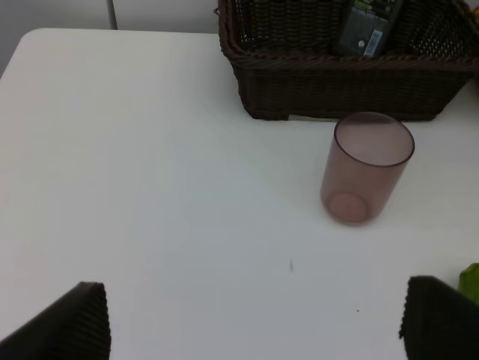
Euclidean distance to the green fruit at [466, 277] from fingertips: 328 millimeters
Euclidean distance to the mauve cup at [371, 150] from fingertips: 327 millimeters
